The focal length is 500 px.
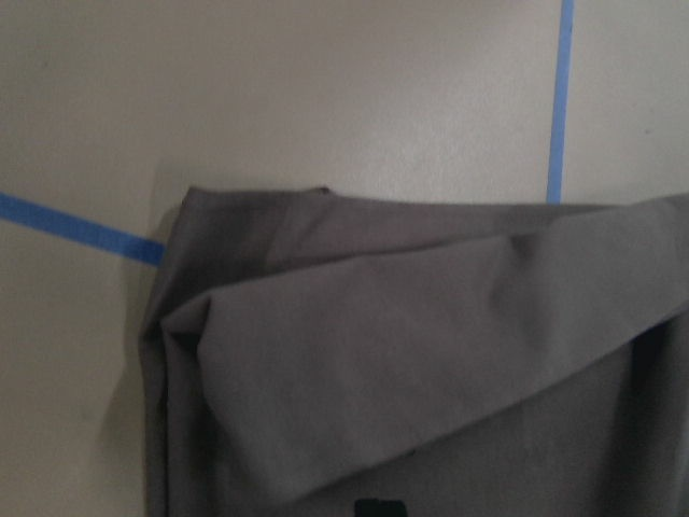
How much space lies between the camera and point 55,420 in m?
0.166

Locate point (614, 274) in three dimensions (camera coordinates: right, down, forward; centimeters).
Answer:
(13.3, 0.6, 24.8)

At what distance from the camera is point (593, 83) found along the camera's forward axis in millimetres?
278

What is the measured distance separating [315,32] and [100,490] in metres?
0.202

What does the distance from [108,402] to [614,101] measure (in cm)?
29.1

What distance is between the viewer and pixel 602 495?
237mm

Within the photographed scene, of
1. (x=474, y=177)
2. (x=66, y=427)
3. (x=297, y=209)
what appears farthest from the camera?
(x=474, y=177)

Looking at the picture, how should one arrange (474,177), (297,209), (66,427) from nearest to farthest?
(66,427)
(297,209)
(474,177)

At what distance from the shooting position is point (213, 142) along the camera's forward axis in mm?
199

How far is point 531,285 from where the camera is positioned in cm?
23.0

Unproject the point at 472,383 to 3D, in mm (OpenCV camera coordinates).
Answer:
(54, 52, 212)

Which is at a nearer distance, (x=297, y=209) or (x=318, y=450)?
(x=318, y=450)

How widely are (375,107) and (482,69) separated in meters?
0.068

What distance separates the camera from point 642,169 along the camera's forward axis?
10.84 inches

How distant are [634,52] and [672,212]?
10.0 cm

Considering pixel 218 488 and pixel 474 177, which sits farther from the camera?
pixel 474 177

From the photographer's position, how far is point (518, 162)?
25.0 centimetres

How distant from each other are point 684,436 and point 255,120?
251 millimetres

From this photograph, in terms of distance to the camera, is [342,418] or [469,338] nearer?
[342,418]

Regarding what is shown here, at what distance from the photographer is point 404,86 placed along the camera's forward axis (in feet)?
0.775

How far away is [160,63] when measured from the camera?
0.199m

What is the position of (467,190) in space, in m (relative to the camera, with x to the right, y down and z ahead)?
(0.058, -0.034, 0.237)

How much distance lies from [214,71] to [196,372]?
0.396 feet
